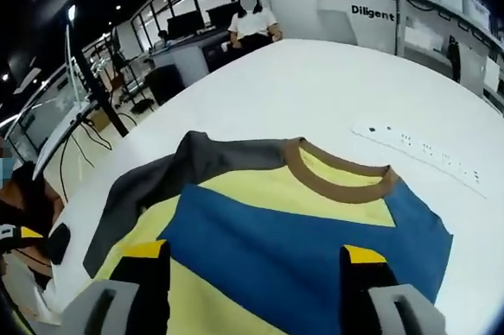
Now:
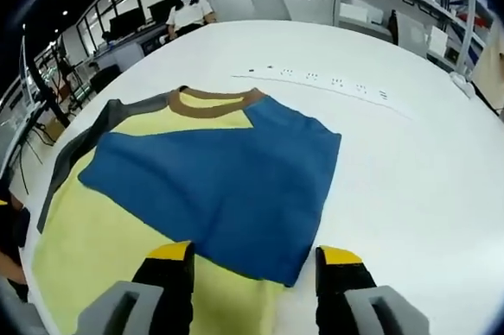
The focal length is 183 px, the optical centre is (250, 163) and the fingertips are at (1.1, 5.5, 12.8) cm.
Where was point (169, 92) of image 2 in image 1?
[280, 142]
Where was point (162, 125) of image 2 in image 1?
[286, 200]
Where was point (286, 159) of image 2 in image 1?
[419, 267]
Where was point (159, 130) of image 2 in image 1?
[284, 208]
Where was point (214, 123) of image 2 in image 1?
[355, 214]
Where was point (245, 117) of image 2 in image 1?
[387, 211]
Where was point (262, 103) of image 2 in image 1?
[398, 189]
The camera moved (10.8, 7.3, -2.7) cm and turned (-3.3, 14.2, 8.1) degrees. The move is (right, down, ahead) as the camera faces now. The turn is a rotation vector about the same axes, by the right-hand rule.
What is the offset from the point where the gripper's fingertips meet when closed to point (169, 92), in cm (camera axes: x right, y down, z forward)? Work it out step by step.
Same point in image 1: (280, 142)
Lens distortion: too large to triangulate
Depth: about 26.3 cm
Right of the camera: about -13.3 cm
Down from the camera: about -11.7 cm
From the fingertips = (right, down, depth) - fingertips = (-13.3, -11.7, 26.3) - (1.1, 5.5, 12.8) = (-14.4, -17.2, 13.5) cm
If I closed now, would that point be between the fingertips? no
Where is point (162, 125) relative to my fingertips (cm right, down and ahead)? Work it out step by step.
Same point in image 1: (286, 200)
Lens distortion: too large to triangulate
Depth: about 21.1 cm
Right of the camera: about -11.3 cm
Down from the camera: about -4.9 cm
From the fingertips = (right, down, depth) - fingertips = (-11.3, -4.9, 21.1) - (1.1, 5.5, 12.8) = (-12.4, -10.4, 8.3) cm
If I closed now, would that point be between the fingertips? no
